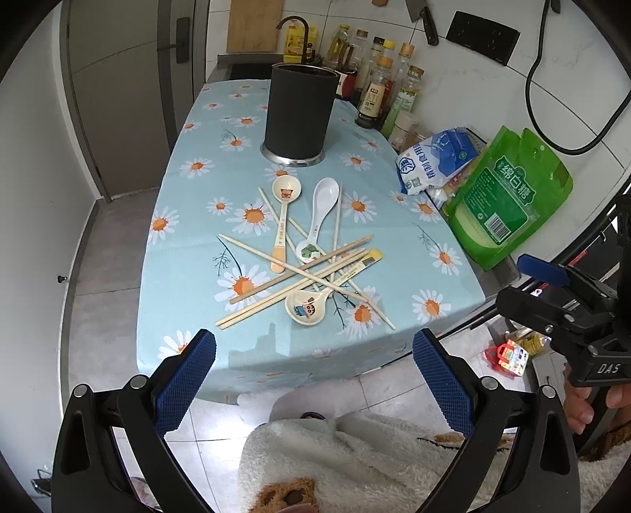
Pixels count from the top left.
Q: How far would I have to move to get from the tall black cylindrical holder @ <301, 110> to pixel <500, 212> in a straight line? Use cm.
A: 33.9 cm.
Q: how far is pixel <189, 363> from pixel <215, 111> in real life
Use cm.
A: 61.1 cm.
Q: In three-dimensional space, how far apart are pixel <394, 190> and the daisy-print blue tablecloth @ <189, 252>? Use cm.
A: 34.4 cm.
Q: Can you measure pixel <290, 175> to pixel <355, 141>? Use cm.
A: 21.2 cm.
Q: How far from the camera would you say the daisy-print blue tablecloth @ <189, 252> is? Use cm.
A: 26.4 cm.
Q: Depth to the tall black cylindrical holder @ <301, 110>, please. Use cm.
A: 30.9 cm.
